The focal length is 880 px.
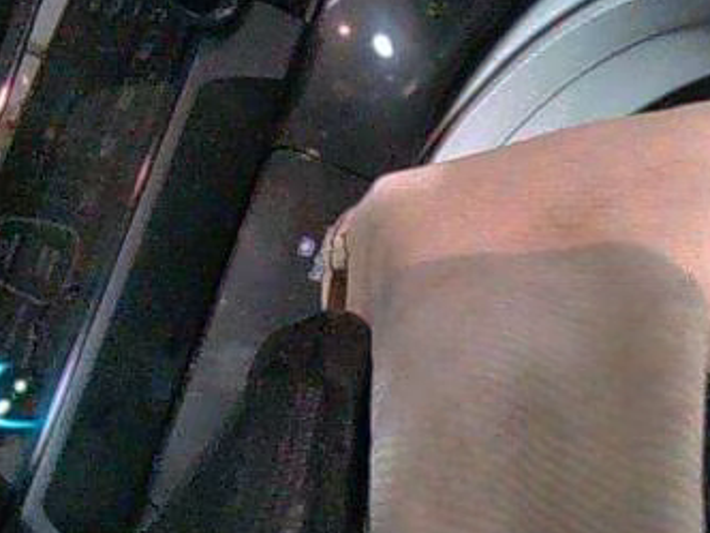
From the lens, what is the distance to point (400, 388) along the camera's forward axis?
0.076 m

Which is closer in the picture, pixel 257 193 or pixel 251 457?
pixel 251 457

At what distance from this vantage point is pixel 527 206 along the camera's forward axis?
0.094m

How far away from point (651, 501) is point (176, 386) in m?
0.419

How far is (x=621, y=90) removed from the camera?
18.32 inches

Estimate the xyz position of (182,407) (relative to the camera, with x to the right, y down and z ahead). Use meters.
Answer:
(-0.090, 0.075, 0.464)

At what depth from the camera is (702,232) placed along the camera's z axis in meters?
0.082

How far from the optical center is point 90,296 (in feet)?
1.416

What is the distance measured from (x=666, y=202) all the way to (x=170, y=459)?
1.340 feet

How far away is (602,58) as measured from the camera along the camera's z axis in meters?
0.454

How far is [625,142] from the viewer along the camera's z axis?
0.098 metres

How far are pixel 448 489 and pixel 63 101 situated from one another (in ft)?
1.274

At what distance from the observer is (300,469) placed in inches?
2.63

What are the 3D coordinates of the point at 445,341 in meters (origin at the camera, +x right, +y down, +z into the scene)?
(0.008, 0.007, 0.077)

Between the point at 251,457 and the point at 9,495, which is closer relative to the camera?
the point at 251,457

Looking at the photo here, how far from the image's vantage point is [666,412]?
0.217ft

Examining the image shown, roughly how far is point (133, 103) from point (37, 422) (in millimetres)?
162

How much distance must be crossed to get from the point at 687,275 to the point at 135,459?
16.15 inches

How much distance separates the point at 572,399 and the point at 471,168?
0.046 metres

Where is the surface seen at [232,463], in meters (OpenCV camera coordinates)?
(-0.010, 0.015, 0.069)

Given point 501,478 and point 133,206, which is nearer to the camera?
point 501,478
